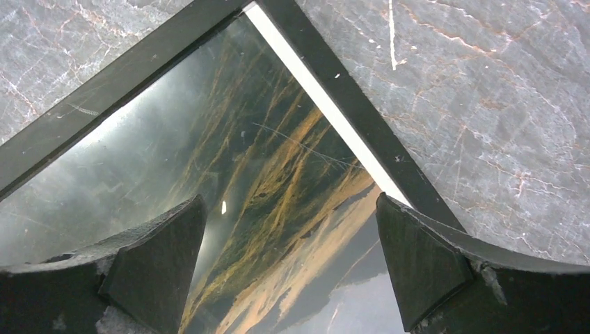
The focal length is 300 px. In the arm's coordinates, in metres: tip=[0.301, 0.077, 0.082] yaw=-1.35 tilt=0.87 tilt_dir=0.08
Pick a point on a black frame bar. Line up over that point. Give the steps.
Black frame bar: at (37, 145)
Where the gripper would land: (277, 189)
Gap right in the image: about -0.150 m
Gap up in the image: about 0.031 m
Image right, in the arm's axes = (cos(yaw), sin(yaw)) = (cos(-1.35), sin(-1.35)) = (0.219, -0.976)
Image up, in the arm's axes = (-sin(yaw), cos(yaw)) = (0.976, 0.219)
Move = gap right * image right + gap up * image up = -0.150 * (0.219, -0.976) + 0.031 * (0.976, 0.219) = (-0.003, 0.153) m
Target = tip + move = (0.301, 0.077) + (-0.003, 0.153) = (0.298, 0.230) m
Length of the move = sqrt((-0.003)^2 + 0.153^2) = 0.153 m
Lined up to begin with (within 0.02 m)? 0.153 >= 0.02, so no
